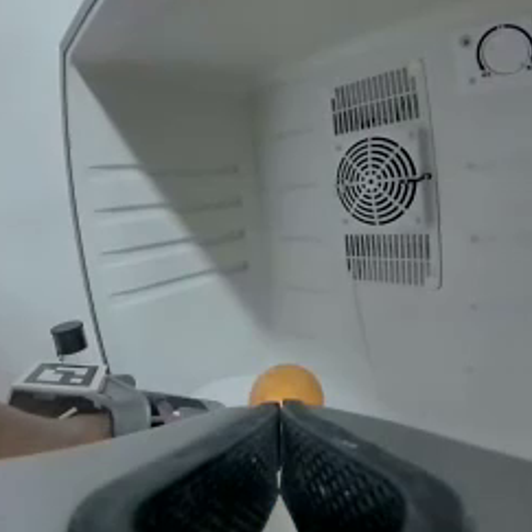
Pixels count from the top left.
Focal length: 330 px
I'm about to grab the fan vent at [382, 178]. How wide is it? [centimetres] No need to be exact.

about 8 cm

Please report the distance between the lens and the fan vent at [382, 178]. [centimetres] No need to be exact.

about 28 cm

